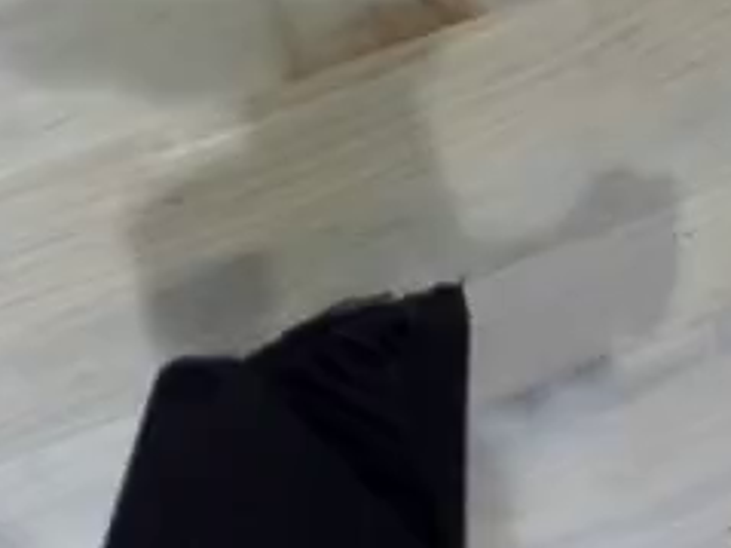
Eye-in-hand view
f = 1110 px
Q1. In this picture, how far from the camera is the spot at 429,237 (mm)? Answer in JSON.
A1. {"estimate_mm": 411}

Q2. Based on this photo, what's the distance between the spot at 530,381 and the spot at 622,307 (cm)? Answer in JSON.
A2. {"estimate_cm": 4.6}

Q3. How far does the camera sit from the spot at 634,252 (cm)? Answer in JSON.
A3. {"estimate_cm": 42.4}

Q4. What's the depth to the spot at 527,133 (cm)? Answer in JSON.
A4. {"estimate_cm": 41.1}

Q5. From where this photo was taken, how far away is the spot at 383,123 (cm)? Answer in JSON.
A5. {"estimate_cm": 40.3}

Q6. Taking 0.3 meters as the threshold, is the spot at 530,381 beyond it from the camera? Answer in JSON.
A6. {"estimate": true}

